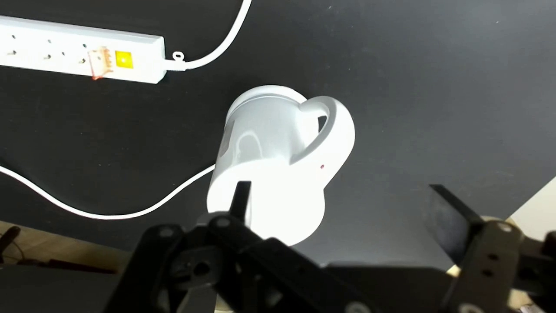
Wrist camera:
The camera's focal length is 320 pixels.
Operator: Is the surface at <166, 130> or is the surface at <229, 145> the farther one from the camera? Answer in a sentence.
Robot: The surface at <166, 130> is further away.
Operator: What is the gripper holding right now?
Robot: Nothing, as far as can be seen
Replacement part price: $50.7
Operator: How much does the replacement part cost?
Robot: The replacement part costs $50.7.
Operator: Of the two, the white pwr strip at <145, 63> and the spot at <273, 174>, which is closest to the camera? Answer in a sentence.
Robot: The closer one is the spot at <273, 174>.
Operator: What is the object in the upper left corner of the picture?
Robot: A power strip
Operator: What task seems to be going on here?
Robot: The gripper seems to be moving over a dark surface to handle one of the objects on it.
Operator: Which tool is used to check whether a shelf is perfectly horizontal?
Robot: A spirit level
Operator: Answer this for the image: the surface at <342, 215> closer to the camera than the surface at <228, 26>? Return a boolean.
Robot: false
